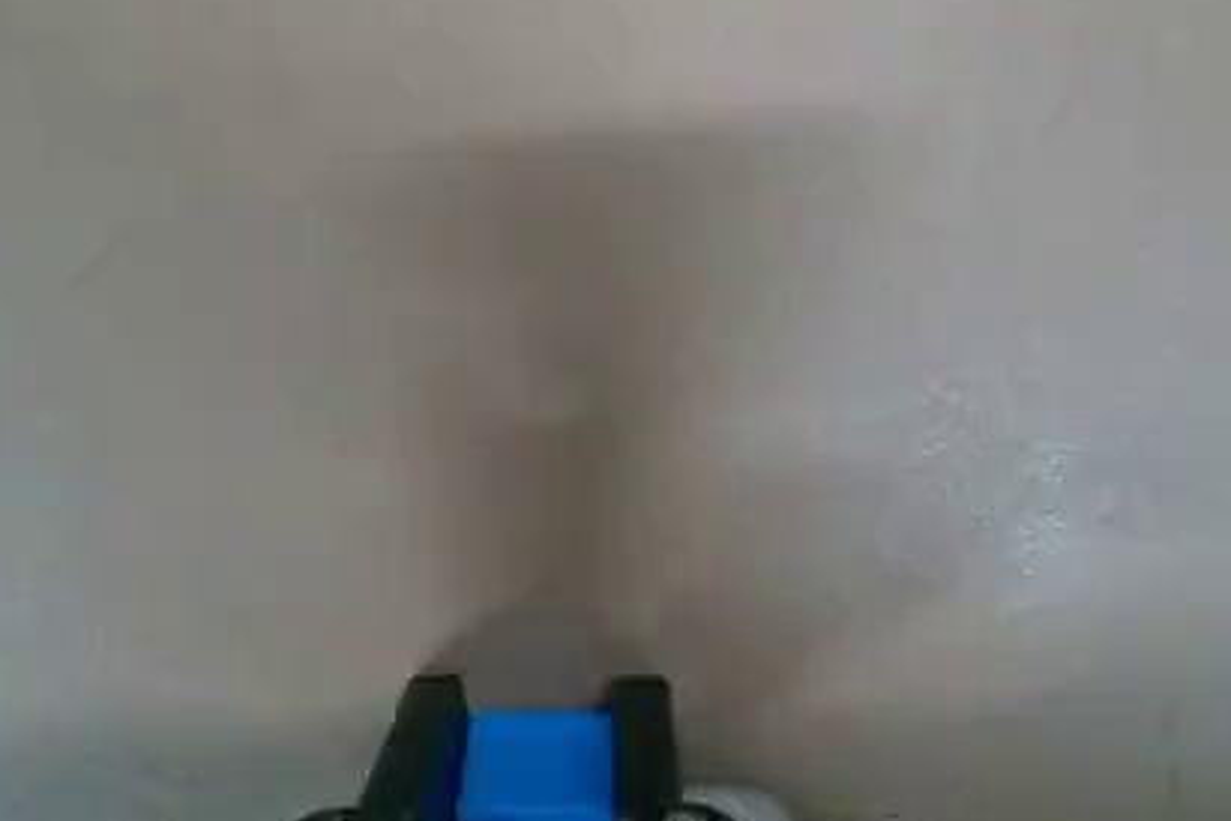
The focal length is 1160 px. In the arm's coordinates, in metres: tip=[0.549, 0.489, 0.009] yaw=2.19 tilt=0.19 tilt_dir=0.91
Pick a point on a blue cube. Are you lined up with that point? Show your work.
Blue cube: pixel (528, 819)
Spot straight below the gripper: (551, 726)
Error right in the image ≈ -0.002 m
Error up in the image ≈ 0.006 m (as if seen from straight overhead; perspective puts the point's pixel below the landing spot)
Image right, in the arm's axes = (cos(yaw), sin(yaw)) = (cos(2.19), sin(2.19)) = (-0.580, 0.814)
Image up, in the arm's axes = (-sin(yaw), cos(yaw)) = (-0.814, -0.580)
Move = error right × image right + error up × image up = -0.002 × (-0.580, 0.814) + 0.006 × (-0.814, -0.580) = (-0.004, -0.005) m
New position = tip + move = (0.549, 0.489) + (-0.004, -0.005) = (0.545, 0.484) m
Distance to move = √((-0.004)² + (-0.005)²) = 0.006 m
Lined up (within 0.02 m)? 0.006 < 0.02, so yes
